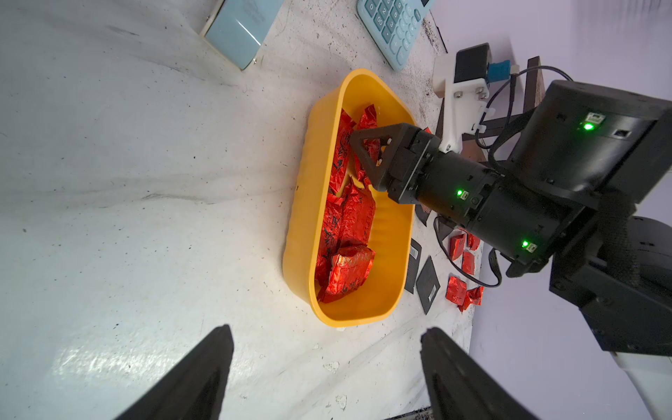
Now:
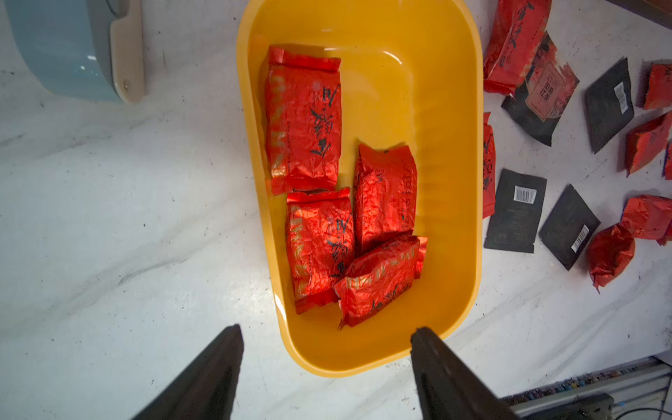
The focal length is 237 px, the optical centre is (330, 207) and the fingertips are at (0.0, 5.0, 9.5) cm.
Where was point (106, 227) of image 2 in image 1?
[161, 143]
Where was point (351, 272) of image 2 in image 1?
[340, 253]
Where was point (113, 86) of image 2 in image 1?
[252, 58]
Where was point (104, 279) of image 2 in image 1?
[130, 188]
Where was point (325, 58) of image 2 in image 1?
[351, 120]
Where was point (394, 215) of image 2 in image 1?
[361, 229]
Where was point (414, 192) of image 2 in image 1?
[371, 221]
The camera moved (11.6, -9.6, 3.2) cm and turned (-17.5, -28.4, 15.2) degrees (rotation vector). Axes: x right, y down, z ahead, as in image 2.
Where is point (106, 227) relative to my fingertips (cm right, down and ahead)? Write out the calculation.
Match in image 1: (161, 143)
Lens distortion: small
Without the rotation = (161, 143) rotated by (17.5, 28.4, -15.2) degrees = (274, 108)
Shift in x = 274 - 106 = 168 px
Pixels from centre = 274 - 330 = -56 px
Depth = (focal length · move right - pixels from centre · move ahead) / shift = (237 · 11.6 - (-56) · 3.2) / 168 = (2749.2 - (-179.2)) / 168 = 2928.4 / 168 = 17.4 cm
Right of the camera = (x - centre x) · depth / focal length = (106 - 330) · 17.4 / 237 = -16.4 cm
Down from the camera = (y - centre y) · depth / focal length = (227 - 207) · 17.4 / 237 = 1.5 cm
From the fingertips = (right, down, depth) - fingertips = (-16.4, 1.5, 17.4) - (0.0, 5.0, 9.5) = (-16.4, -3.5, 7.9) cm
If I closed now, would that point be between the fingertips? no
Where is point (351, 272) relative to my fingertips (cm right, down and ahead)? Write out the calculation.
Match in image 1: (340, 253)
Lens distortion: small
Without the rotation = (340, 253) rotated by (17.5, 28.4, -15.2) degrees = (474, 158)
Shift in x = 474 - 351 = 123 px
Pixels from centre = 474 - 330 = 144 px
Depth = (focal length · move right - pixels from centre · move ahead) / shift = (237 · 11.6 - 144 · 3.2) / 123 = (2749.2 - 460.8) / 123 = 2288.4 / 123 = 18.6 cm
Right of the camera ≈ 1.6 cm
Down from the camera ≈ 4.8 cm
From the fingertips = (right, down, depth) - fingertips = (1.6, 4.8, 18.6) - (0.0, 5.0, 9.5) = (1.6, -0.2, 9.1) cm
If I closed now, would that point be between the fingertips? no
